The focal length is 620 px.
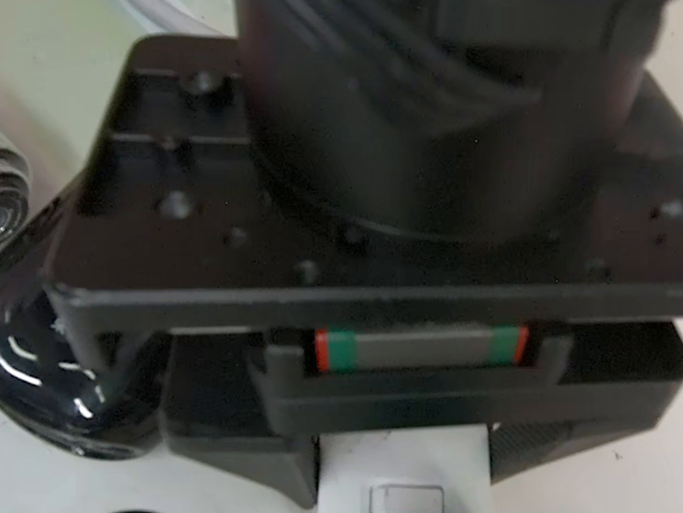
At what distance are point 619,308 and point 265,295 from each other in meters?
0.048

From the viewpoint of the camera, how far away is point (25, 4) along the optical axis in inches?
8.64

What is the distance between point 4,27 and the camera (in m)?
0.214

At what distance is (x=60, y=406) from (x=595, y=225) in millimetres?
116

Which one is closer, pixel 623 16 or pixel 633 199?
pixel 623 16

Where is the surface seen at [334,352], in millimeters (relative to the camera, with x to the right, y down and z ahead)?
(0, 13, 86)

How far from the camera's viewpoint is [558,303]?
3.15 inches

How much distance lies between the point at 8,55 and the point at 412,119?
0.180 meters

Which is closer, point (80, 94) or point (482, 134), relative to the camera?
point (482, 134)

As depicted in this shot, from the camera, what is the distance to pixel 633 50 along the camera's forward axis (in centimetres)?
6.7

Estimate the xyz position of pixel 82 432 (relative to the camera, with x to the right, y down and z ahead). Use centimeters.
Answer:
(-5.5, 3.7, 14.3)

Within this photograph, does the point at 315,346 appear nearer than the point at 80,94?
Yes

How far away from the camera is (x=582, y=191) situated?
0.270 feet

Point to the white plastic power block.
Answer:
(400, 473)

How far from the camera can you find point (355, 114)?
72 millimetres

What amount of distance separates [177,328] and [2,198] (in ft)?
0.348

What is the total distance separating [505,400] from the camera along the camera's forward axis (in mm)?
91

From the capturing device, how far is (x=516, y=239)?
0.082 m
